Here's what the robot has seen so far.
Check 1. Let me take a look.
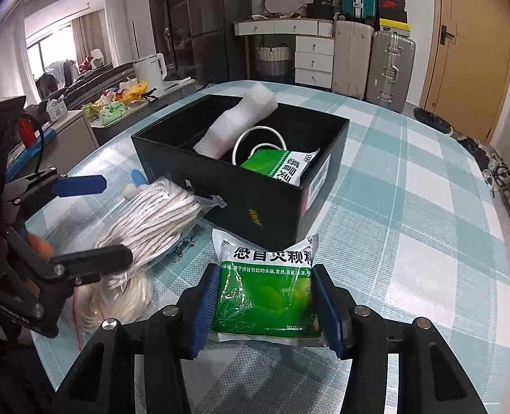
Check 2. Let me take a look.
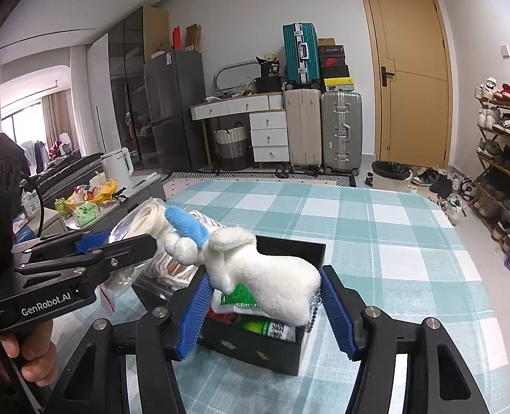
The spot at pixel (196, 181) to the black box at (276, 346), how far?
Around 2076 mm.
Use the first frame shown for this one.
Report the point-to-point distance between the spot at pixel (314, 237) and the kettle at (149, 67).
Around 1209 mm.
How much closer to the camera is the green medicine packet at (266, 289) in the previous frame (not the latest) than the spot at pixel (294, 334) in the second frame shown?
48 mm.
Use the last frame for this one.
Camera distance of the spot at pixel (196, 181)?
Around 2091 mm.
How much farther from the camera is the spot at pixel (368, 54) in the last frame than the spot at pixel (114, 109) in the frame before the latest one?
823 mm.
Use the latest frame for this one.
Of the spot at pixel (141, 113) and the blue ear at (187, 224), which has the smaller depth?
The blue ear at (187, 224).
